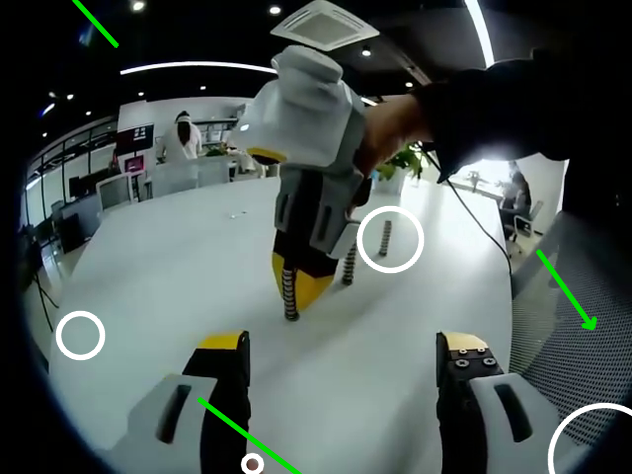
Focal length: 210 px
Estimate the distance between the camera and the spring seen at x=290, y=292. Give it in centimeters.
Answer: Roughly 18.1 centimetres
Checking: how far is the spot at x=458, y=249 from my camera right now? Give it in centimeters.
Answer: Roughly 40.6 centimetres
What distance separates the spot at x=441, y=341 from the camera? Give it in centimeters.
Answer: Roughly 9.1 centimetres
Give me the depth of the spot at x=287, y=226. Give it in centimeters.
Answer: Roughly 18.1 centimetres
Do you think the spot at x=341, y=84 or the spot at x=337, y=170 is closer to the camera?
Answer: The spot at x=341, y=84
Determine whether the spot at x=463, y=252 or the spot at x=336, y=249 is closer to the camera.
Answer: The spot at x=336, y=249
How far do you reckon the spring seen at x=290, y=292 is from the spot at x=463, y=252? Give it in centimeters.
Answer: Roughly 38.9 centimetres
